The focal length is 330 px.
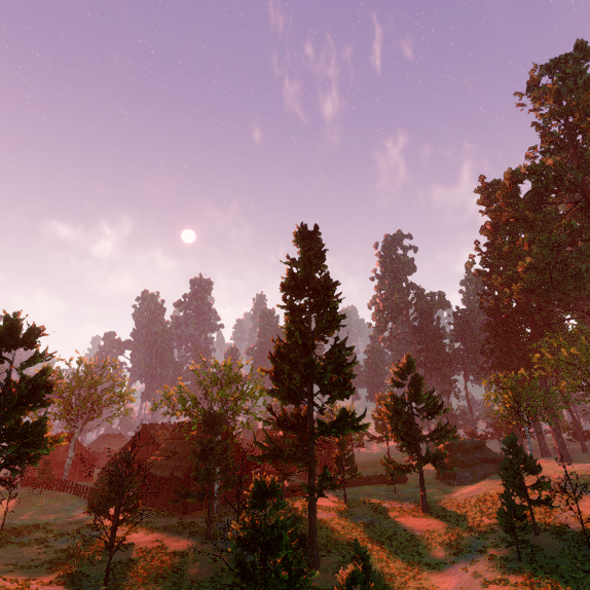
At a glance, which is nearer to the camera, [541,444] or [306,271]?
[306,271]

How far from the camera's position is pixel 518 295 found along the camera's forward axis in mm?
40664

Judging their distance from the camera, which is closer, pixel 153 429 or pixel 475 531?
pixel 475 531

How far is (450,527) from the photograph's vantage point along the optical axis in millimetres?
25119

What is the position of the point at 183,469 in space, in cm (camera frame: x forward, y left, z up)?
(3144, 1065, -1689)

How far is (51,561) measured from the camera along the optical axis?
19.7 meters

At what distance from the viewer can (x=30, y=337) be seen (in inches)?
697

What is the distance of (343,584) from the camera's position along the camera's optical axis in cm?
814

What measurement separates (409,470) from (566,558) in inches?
509

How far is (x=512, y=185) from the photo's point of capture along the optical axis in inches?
1637

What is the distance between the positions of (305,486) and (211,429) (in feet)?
31.5

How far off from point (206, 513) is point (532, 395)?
107 feet

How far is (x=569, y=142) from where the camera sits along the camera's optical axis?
4439 centimetres

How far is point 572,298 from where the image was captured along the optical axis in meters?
40.9

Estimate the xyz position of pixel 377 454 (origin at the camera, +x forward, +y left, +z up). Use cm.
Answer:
(6943, -1814, -3499)

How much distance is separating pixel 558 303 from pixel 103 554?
205ft

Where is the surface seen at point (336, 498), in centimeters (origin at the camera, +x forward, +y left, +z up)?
(3388, -449, -2166)

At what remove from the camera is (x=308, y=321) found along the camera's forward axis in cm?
2591

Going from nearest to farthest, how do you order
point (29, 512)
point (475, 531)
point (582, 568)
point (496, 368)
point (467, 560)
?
point (582, 568) → point (467, 560) → point (475, 531) → point (29, 512) → point (496, 368)

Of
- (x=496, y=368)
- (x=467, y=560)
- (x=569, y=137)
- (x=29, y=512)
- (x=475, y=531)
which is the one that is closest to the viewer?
(x=467, y=560)

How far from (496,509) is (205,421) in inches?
1000

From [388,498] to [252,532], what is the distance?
1101 inches

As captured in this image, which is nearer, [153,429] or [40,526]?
[40,526]
